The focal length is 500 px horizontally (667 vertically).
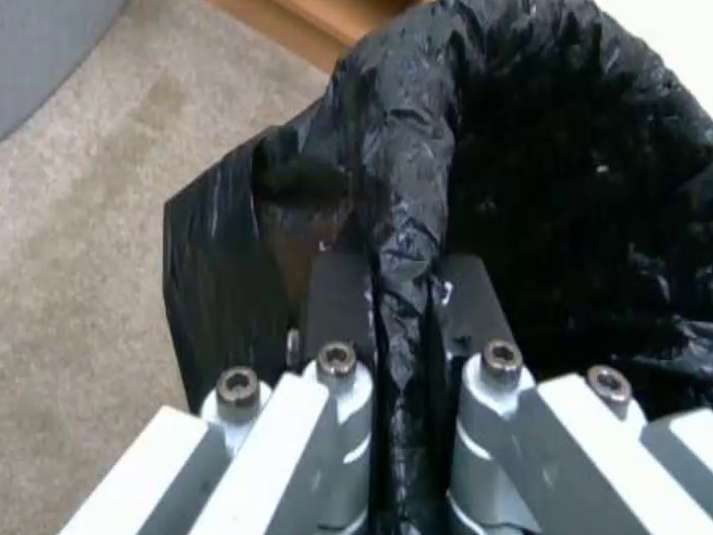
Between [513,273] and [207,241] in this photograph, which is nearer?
[207,241]

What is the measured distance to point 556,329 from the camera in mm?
239

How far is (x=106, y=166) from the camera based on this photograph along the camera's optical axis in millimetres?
537

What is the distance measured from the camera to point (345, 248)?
4.32 inches

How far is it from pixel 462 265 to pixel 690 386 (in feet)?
0.57

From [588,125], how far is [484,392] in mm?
146

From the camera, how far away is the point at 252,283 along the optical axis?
130mm

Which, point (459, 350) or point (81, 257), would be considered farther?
point (81, 257)

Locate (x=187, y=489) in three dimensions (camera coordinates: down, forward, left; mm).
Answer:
(22, 66, 23)

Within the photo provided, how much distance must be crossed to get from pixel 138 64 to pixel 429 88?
0.64m

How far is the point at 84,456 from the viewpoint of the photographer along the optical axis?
382 millimetres

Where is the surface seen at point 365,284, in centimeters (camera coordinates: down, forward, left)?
(0.2, 9.5, -0.2)

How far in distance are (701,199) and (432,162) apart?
0.16 metres

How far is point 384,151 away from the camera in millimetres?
105

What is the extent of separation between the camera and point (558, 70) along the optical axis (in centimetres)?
16.5

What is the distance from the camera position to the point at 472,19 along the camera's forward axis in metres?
0.13

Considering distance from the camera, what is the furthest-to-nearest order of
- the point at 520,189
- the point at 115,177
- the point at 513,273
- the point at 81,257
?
the point at 115,177, the point at 81,257, the point at 513,273, the point at 520,189

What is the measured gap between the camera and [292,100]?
745 millimetres

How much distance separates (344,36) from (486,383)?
767mm

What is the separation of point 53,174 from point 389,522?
537 millimetres

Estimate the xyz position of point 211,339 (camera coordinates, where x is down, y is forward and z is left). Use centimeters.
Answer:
(1.5, 14.0, 4.1)

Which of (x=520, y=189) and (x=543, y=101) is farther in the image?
(x=520, y=189)

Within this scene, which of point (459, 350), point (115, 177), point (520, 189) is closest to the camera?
point (459, 350)
